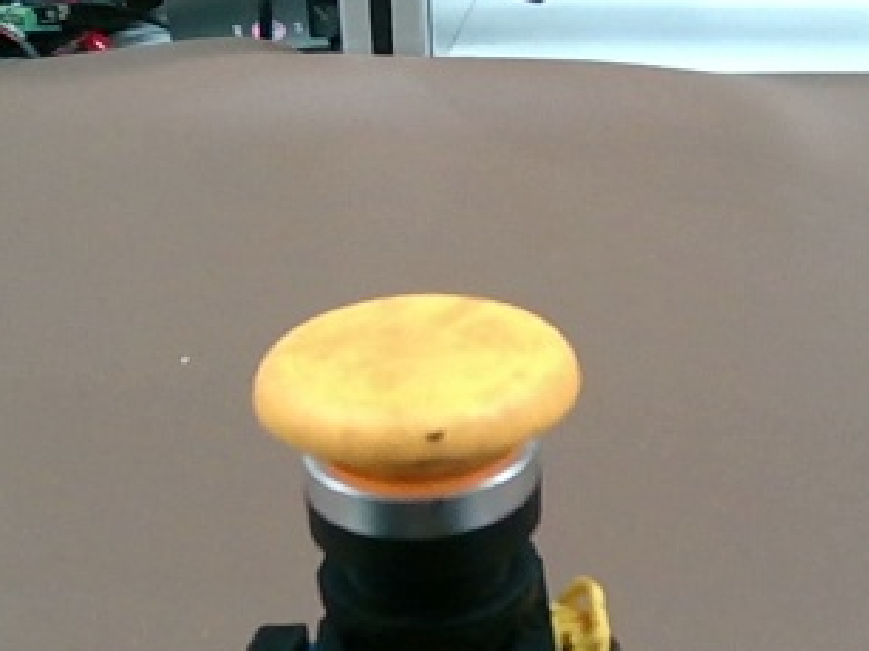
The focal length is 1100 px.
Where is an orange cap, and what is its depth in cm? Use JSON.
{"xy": [420, 375], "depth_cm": 12.6}
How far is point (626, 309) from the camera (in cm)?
31.6
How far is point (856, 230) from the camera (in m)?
0.363
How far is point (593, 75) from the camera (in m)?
0.514
